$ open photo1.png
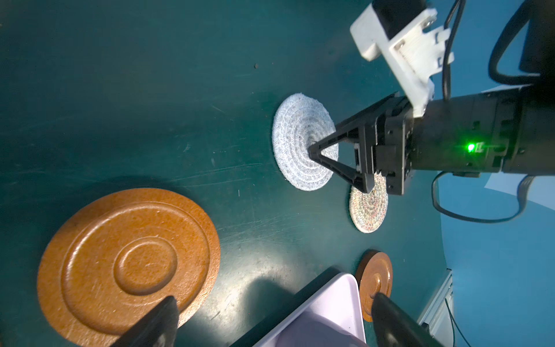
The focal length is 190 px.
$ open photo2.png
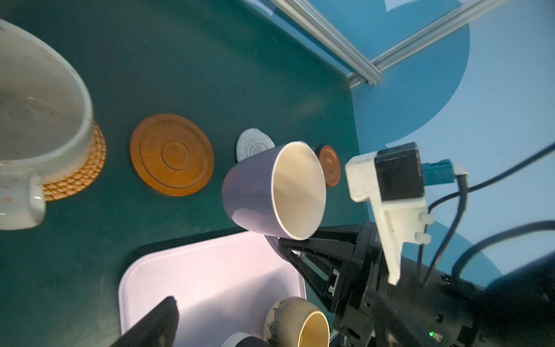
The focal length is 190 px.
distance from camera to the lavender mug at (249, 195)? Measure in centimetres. 17.4 cm
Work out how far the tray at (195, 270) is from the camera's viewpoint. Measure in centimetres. 27.6 cm
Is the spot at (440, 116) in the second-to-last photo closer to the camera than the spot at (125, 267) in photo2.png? yes
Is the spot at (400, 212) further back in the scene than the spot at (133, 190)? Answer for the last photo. no
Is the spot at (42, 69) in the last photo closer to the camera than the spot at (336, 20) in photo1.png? yes
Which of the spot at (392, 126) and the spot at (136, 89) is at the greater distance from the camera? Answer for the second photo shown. the spot at (392, 126)
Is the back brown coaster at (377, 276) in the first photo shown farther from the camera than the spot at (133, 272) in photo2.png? yes
